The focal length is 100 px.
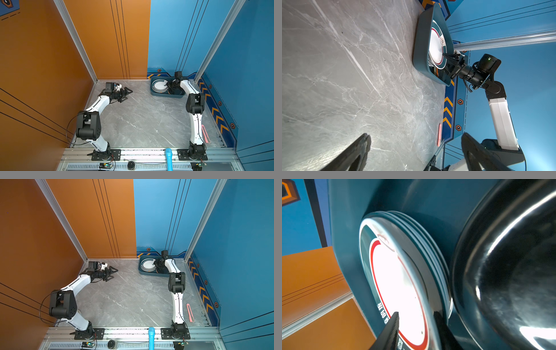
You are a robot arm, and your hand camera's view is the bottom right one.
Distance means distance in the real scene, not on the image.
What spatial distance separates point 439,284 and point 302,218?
0.237 metres

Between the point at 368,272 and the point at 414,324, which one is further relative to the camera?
the point at 368,272

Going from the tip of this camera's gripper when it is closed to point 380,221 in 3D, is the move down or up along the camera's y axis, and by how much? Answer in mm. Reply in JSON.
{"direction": "up", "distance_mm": 85}

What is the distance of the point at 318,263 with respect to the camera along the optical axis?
0.270 metres

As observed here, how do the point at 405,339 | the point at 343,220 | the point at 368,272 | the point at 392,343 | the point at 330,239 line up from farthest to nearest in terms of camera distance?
the point at 330,239 → the point at 368,272 → the point at 405,339 → the point at 343,220 → the point at 392,343

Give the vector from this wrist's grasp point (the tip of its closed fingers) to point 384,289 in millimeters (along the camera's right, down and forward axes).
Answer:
(-60, 1, 93)

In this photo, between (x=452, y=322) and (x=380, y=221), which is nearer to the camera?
(x=380, y=221)

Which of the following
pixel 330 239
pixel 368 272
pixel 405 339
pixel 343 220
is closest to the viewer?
pixel 343 220

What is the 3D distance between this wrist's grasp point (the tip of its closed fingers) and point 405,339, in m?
0.100

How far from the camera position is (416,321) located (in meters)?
0.133

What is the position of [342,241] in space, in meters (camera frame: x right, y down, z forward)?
(-0.122, -0.032, 0.160)

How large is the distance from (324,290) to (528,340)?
2.040ft

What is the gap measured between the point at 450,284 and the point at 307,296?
566 mm

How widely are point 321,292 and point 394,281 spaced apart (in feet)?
1.578

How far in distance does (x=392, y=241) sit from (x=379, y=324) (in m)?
0.198

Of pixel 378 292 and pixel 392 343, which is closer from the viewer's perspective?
pixel 392 343

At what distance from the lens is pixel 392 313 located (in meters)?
0.191

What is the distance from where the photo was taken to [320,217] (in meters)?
0.173

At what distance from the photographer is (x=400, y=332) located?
0.174 meters

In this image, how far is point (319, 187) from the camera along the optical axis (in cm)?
13.9

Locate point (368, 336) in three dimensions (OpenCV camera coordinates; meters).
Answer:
(-0.331, 0.489, 0.669)

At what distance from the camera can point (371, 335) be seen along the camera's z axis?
68.1cm

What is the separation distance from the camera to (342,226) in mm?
135

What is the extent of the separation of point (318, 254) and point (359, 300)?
0.540 feet

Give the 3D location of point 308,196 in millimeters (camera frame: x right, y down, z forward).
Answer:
(-157, -89, 141)

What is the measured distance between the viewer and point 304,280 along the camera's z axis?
29.5 cm

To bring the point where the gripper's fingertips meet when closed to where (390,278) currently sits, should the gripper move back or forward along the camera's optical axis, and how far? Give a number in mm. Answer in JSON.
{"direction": "forward", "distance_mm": 69}
